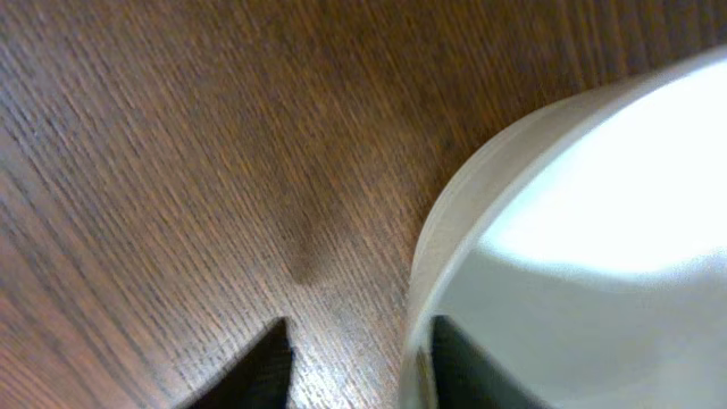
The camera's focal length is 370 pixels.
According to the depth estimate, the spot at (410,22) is 8.8 cm from the camera.
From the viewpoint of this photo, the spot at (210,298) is 10.8 cm away.
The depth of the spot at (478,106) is 9.5 cm.
